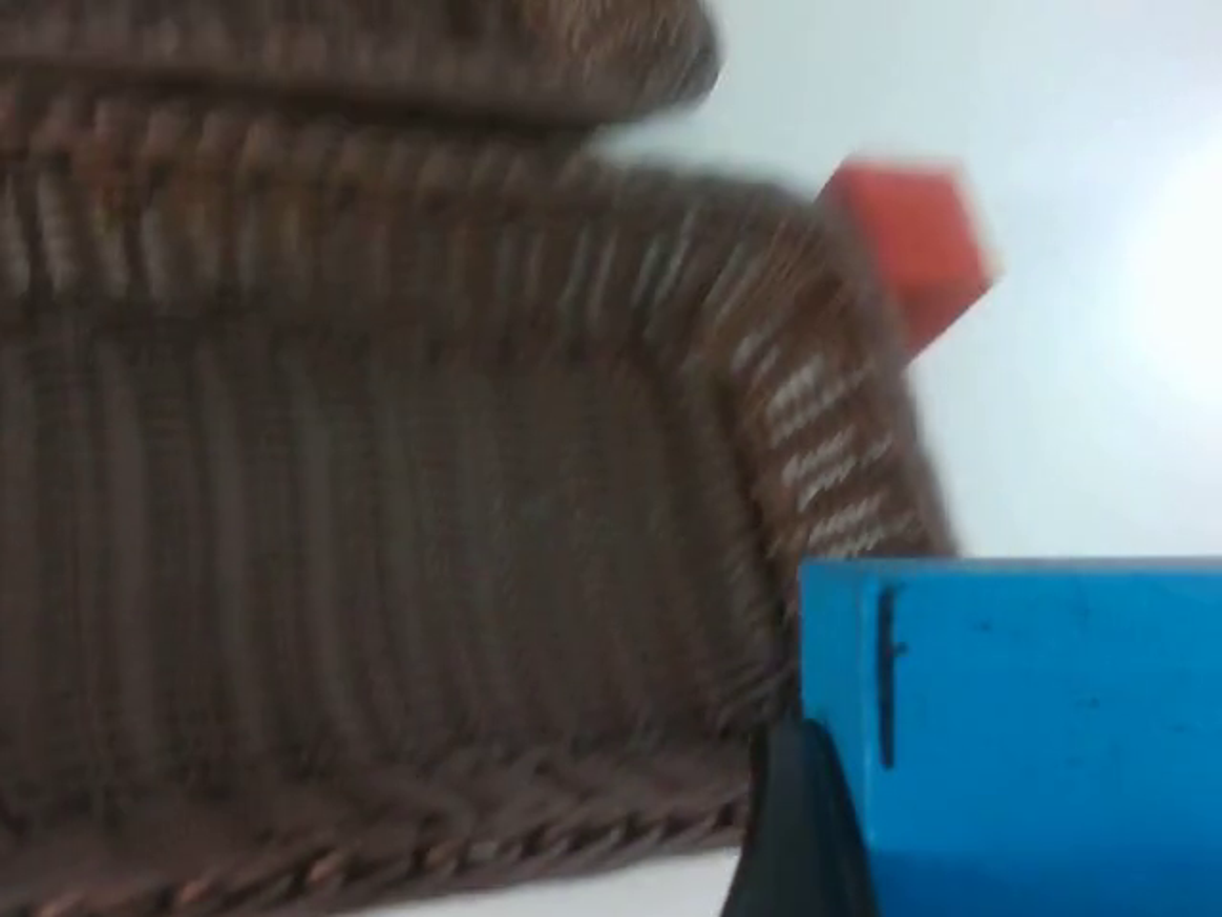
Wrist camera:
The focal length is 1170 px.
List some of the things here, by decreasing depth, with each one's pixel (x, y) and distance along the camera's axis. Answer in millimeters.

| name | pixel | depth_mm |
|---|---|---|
| red cube | [915, 224] | 411 |
| brown wicker basket | [382, 516] | 324 |

